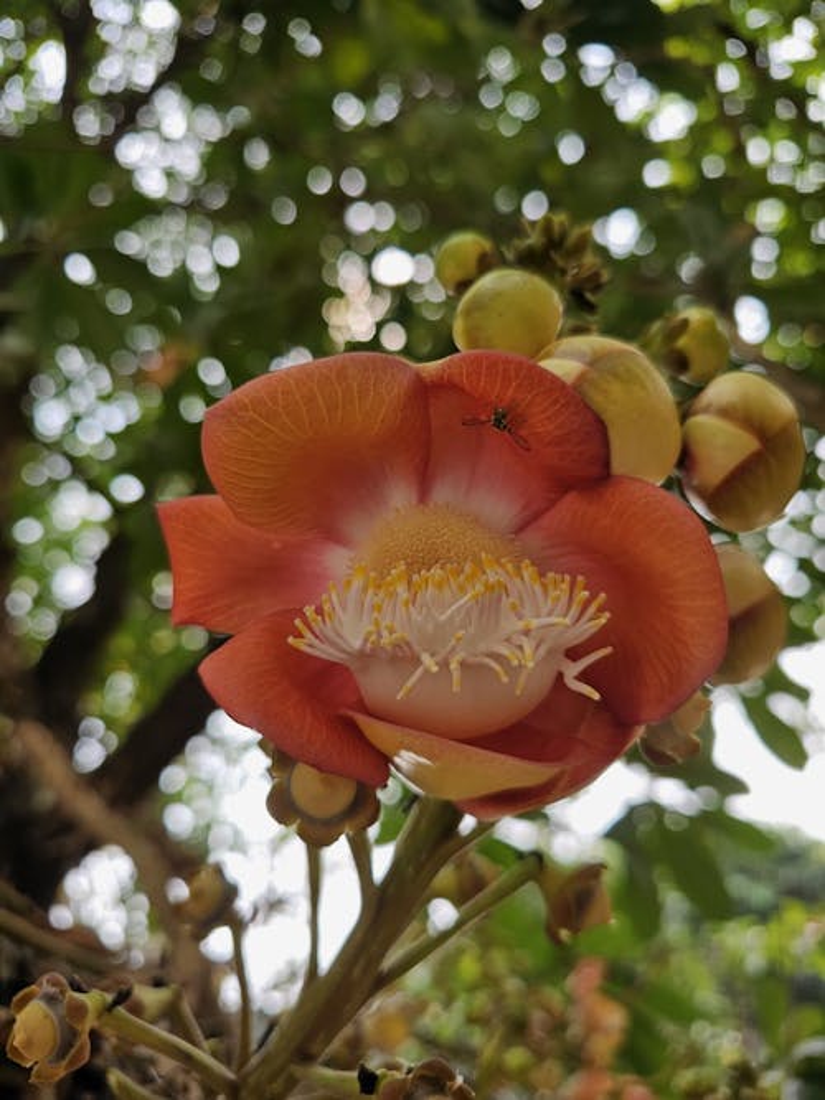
| depth at the flower center at (454, 640) | 31.3 centimetres |
| depth at the cannonball tree flower at (438, 579) | 32.4 centimetres |
| depth at the cluster of buds at (649, 418) | 33.0 centimetres |
| depth at the red-orange petal at (641, 589) | 32.8 centimetres |
| the cannonball tree flower at (438, 579) width | 10.3 centimetres |
| d(the cannonball tree flower at (438, 579), the cluster of buds at (649, 418)) | 5.0 centimetres |
| true distance the red-orange petal at (641, 589) to the flower center at (454, 640) | 3.8 centimetres |
